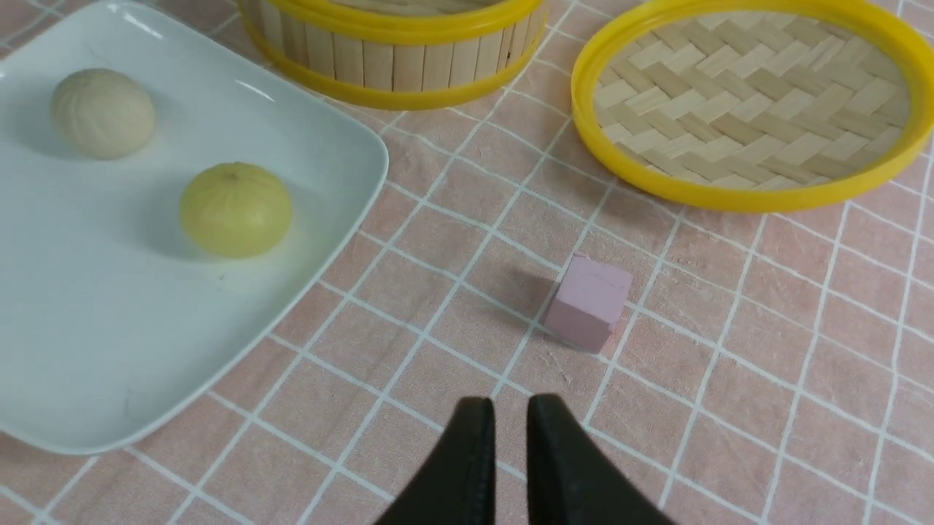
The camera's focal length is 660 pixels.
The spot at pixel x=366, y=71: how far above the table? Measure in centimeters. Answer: ~2.7 cm
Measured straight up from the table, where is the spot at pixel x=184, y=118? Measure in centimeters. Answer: ~0.0 cm
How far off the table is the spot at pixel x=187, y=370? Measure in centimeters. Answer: ~0.0 cm
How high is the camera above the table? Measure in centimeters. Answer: ~32.4 cm
